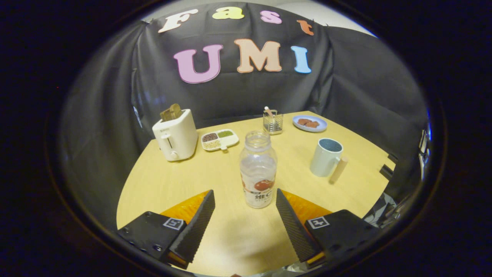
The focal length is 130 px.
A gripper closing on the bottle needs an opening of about 5.7 cm.
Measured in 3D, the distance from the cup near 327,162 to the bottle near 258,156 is 23.3 cm.
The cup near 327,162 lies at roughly 29.5 cm from the camera.
